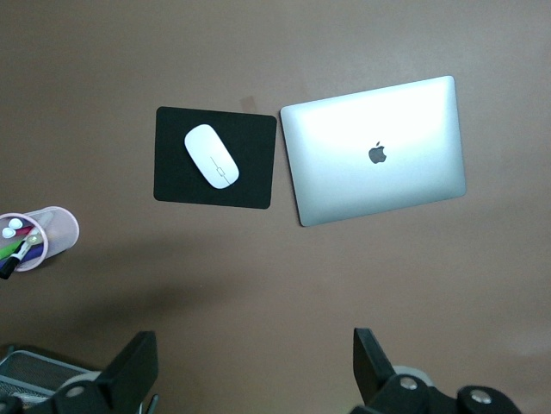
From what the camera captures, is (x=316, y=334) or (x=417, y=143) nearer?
(x=417, y=143)

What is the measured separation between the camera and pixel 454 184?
59.3 cm

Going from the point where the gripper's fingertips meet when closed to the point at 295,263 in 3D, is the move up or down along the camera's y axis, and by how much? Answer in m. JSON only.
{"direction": "down", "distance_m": 0.034}

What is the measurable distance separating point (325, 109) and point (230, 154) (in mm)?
179

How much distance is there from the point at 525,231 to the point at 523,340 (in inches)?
8.54

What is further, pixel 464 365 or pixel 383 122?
pixel 464 365

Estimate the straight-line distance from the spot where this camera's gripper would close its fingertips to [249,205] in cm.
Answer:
43.8

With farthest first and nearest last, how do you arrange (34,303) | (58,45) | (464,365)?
1. (464,365)
2. (34,303)
3. (58,45)

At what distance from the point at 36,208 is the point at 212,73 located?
390 millimetres

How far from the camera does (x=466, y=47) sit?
563 millimetres

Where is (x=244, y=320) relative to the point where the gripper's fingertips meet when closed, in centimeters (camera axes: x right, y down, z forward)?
(-5.2, 14.4, 46.2)

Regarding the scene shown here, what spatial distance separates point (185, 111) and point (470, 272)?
595mm

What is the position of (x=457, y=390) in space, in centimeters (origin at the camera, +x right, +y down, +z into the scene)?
(35.6, 35.6, 65.7)

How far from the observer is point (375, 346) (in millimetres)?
130

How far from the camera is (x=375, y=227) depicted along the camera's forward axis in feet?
1.987

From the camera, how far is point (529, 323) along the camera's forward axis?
64.1 centimetres

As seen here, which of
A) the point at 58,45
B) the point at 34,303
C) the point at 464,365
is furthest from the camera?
the point at 464,365

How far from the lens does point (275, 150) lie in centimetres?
58.1

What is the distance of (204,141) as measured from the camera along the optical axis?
0.557m

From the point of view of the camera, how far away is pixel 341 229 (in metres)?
0.605

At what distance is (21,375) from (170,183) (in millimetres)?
428

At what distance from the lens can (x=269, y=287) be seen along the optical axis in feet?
2.027

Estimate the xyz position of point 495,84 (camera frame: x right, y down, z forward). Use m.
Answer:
(0.377, -0.218, 0.573)

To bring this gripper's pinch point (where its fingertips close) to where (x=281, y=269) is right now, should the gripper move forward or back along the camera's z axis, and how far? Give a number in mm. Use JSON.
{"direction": "forward", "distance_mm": 449}

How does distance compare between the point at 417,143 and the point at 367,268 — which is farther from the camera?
the point at 367,268

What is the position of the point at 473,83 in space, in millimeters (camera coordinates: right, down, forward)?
(339, -220, 572)

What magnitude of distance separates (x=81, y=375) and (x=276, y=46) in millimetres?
672
